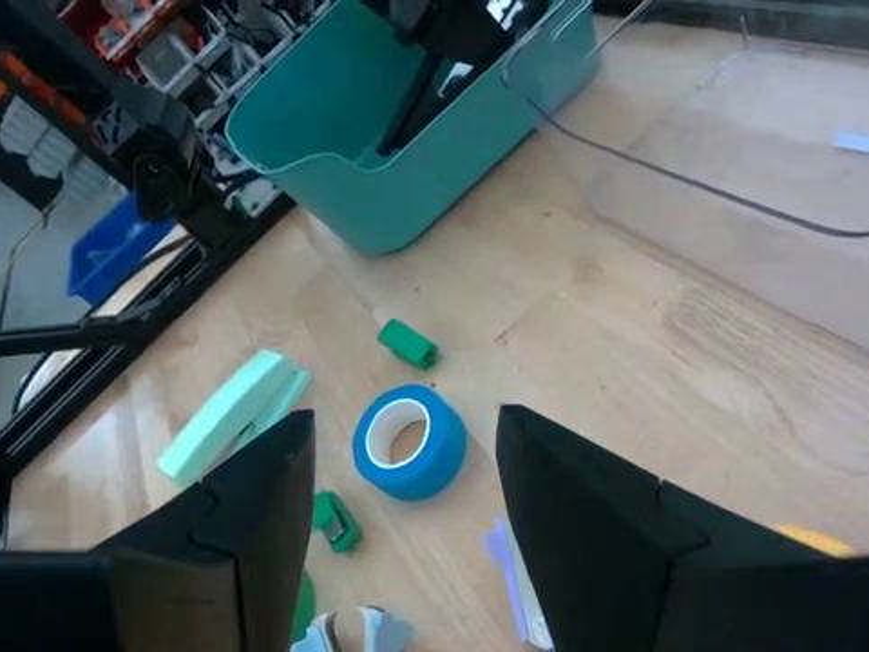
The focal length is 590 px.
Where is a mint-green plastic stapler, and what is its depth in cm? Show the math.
Pixel: (247, 406)
Edges: (171, 477), (292, 363)
Apparent size = sqrt((292 - 171)^2 + (477 - 363)^2) = 166 px
Real size: about 11.3 cm
Distance = focal length * real size / apparent size = 590 * 11.3 / 166 = 40.2 cm
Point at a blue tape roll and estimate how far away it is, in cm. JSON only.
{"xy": [411, 479], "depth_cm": 31.4}
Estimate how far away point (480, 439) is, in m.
0.330
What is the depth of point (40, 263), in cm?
354.9
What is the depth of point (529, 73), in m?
0.370
